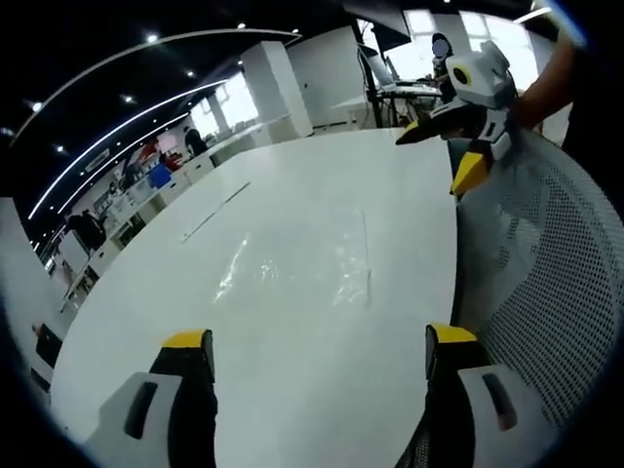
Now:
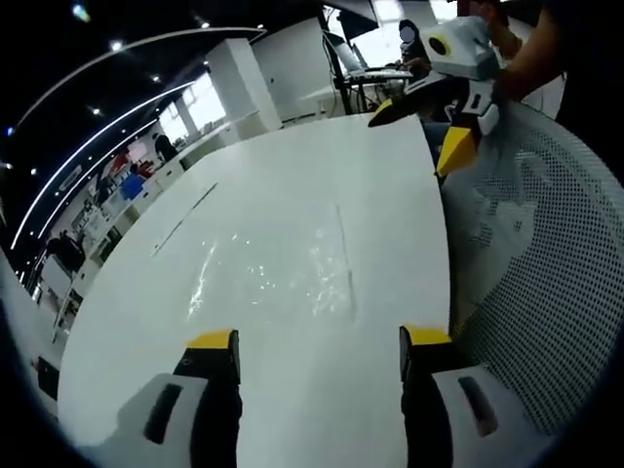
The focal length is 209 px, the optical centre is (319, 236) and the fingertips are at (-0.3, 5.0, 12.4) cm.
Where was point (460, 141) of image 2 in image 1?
[474, 165]
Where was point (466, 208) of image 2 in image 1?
[478, 224]
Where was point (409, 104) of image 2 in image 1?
[435, 126]
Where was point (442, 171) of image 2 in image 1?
[456, 190]
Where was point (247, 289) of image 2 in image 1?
[273, 279]
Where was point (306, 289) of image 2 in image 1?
[328, 283]
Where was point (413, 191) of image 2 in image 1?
[432, 207]
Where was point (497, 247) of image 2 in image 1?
[503, 260]
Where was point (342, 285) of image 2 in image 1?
[361, 282]
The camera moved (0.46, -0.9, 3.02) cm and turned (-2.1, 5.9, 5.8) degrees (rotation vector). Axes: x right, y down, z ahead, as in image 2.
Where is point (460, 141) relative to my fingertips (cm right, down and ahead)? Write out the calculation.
In image 1: (474, 165)
Lens distortion: too large to triangulate
Depth by eye: about 13.9 cm
Right of the camera: about 12.5 cm
Down from the camera: about -8.4 cm
Offset = (right, down, depth) - fingertips = (12.5, -8.4, 13.9) - (-0.3, 5.0, 12.4) = (12.8, -13.4, 1.5) cm
Would closing now pinch that exact spot? no
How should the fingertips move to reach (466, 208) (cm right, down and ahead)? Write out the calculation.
In image 1: (478, 224)
Lens distortion: too large to triangulate
Depth by eye: about 20.8 cm
Right of the camera: about 18.0 cm
Down from the camera: about -3.5 cm
Offset = (right, down, depth) - fingertips = (18.0, -3.5, 20.8) - (-0.3, 5.0, 12.4) = (18.3, -8.5, 8.4) cm
Would closing now pinch that exact spot? no
